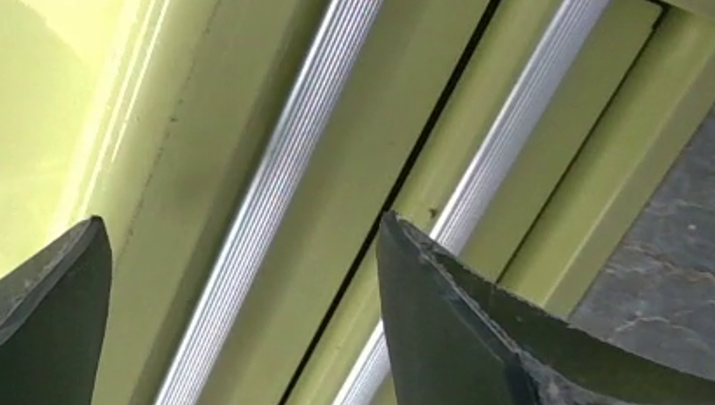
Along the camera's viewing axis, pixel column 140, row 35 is 15 centimeters out.
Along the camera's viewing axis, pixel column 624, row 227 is 26 centimeters out.
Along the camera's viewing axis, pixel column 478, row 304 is 10 centimeters out.
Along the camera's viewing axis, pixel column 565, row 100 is 23 centimeters out.
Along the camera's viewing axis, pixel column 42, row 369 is 10 centimeters out.
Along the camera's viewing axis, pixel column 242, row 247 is 19 centimeters out.
